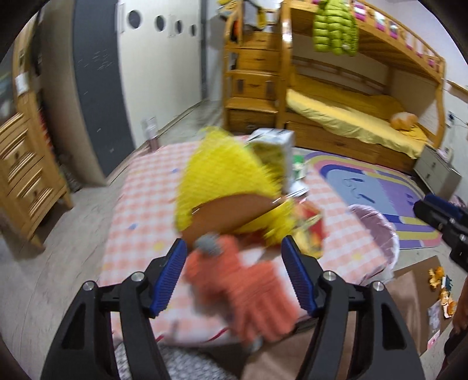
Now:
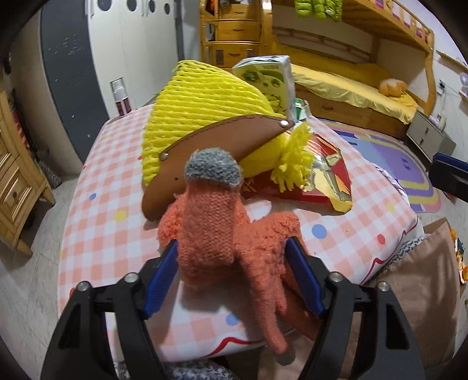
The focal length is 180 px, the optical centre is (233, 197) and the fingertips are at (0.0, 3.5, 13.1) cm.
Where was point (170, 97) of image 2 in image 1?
[198, 166]
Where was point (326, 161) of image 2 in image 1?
[307, 222]
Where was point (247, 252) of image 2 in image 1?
[235, 289]
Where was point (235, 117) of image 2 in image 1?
[242, 194]
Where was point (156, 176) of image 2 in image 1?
[189, 227]
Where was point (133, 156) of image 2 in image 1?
[165, 198]
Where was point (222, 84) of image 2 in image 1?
[236, 162]
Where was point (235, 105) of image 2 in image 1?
[243, 183]
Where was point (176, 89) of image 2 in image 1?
[203, 159]
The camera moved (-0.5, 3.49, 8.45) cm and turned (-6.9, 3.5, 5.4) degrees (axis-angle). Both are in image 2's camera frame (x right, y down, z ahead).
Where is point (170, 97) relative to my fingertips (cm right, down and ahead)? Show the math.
In image 1: (198, 166)
Lens distortion: too large to triangulate
Depth ≈ 16.0 cm
Right of the camera ≈ -6.6 cm
Down from the camera ≈ -10.5 cm
From the fingertips = (right, down, depth) - fingertips = (-6.6, -10.5, 16.0) - (0.0, 3.5, 13.1) = (-6.6, -14.0, 2.9) cm
Would closing now pinch that exact spot? no
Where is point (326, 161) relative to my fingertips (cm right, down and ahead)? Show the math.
In image 1: (307, 222)
Lens distortion: too large to triangulate
Depth ≈ 16.5 cm
Right of the camera ≈ 9.5 cm
Down from the camera ≈ -3.7 cm
From the fingertips = (right, down, depth) - fingertips = (9.5, -3.7, 16.5) - (0.0, 3.5, 13.1) = (9.5, -7.2, 3.4) cm
Would closing now pinch that exact spot? no
